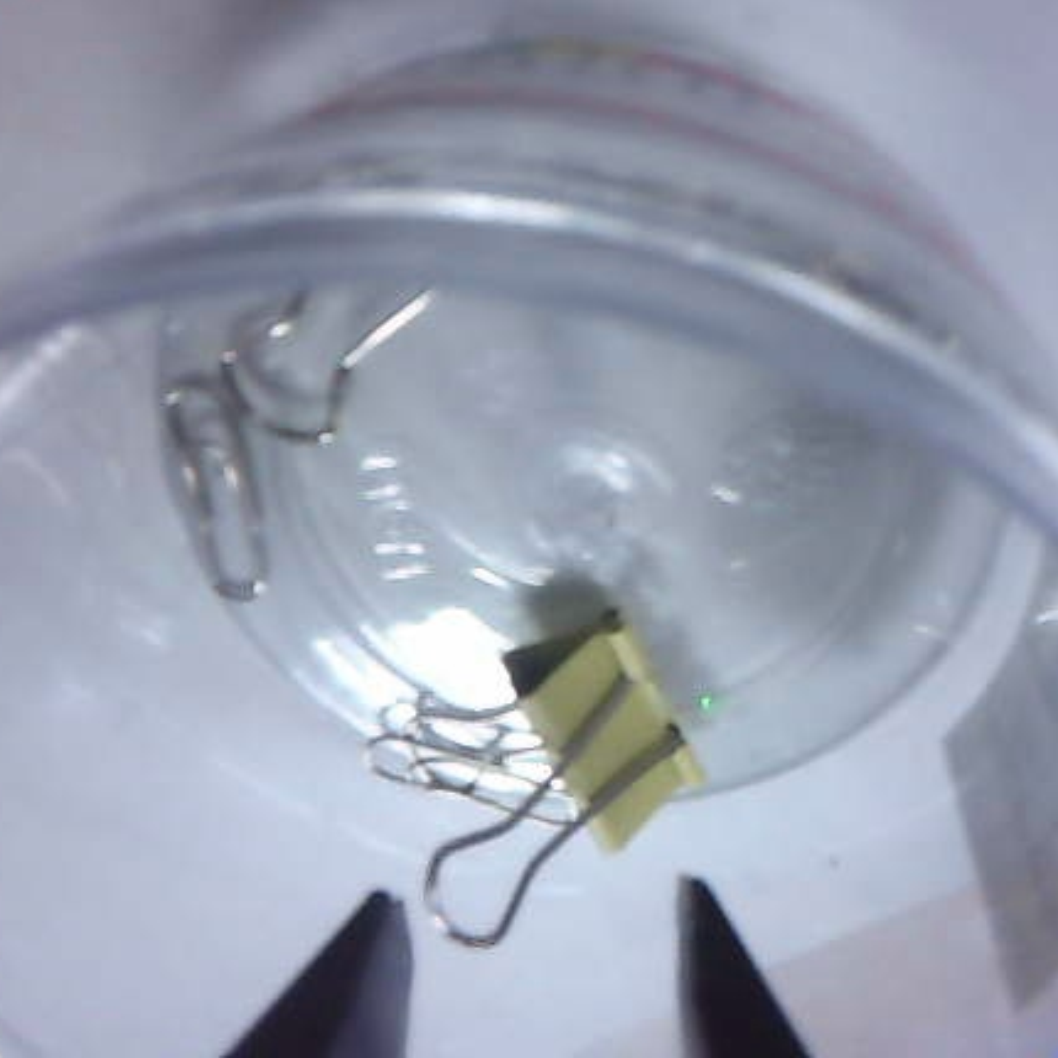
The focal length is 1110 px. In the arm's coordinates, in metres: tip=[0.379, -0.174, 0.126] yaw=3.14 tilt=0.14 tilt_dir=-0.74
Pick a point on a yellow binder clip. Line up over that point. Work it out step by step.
Yellow binder clip: at (606, 729)
Where the gripper would land: (615, 639)
Gap right in the image ~ -0.001 m
Gap up in the image ~ -0.012 m
Image right, in the arm's axes = (cos(yaw), sin(yaw)) = (cos(3.14), sin(3.14)) = (-1.000, 0.002)
Image up, in the arm's axes = (-sin(yaw), cos(yaw)) = (-0.002, -1.000)
Move = gap right * image right + gap up * image up = -0.001 * (-1.000, 0.002) + (-0.012) * (-0.002, -1.000) = (0.001, 0.012) m
New position = tip + move = (0.379, -0.174) + (0.001, 0.012) = (0.380, -0.162) m
Length of the move = sqrt(0.001**2 + 0.012**2) = 0.012 m
Lined up before moving (within 0.02 m)? 0.012 < 0.02, so yes
